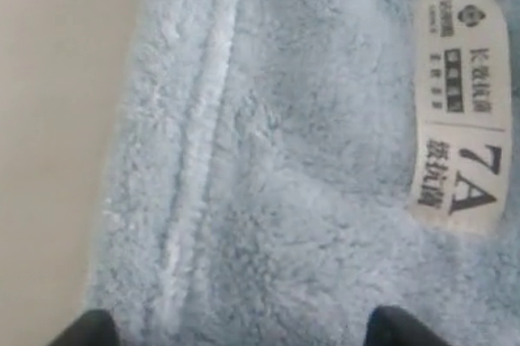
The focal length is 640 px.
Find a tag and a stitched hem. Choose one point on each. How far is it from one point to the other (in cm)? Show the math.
Tag: at (459, 114), depth ≈ 14.2 cm
Stitched hem: at (204, 127), depth ≈ 13.8 cm
Difference across the image ≈ 5.6 cm
Depth difference = 14.2 - 13.8 = 0.4 cm
Distance = √(difference across the image² + depth difference²) = √(5.6² + 0.4²) = 5.6 cm
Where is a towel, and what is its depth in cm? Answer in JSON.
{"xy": [320, 257], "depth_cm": 13.0}
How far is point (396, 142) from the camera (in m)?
0.139
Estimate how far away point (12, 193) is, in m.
0.133
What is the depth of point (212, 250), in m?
0.130
